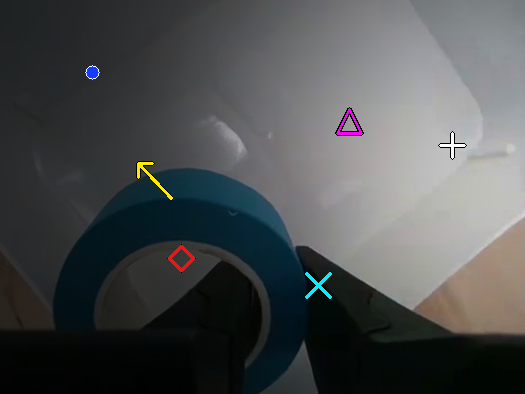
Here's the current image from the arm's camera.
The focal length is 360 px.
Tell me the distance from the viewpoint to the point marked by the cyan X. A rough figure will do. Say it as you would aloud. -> Eight centimetres.
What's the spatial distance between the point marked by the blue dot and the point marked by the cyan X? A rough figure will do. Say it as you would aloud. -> Thirteen centimetres.
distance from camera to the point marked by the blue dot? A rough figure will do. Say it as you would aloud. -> Fourteen centimetres.
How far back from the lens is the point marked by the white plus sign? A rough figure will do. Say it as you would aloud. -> Seventeen centimetres.
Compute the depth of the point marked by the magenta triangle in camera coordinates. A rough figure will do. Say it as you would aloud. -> Sixteen centimetres.
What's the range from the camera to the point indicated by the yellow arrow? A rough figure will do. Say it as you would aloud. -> Fourteen centimetres.
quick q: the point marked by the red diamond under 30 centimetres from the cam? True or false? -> True.
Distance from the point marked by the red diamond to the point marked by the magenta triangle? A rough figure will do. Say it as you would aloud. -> Nine centimetres.
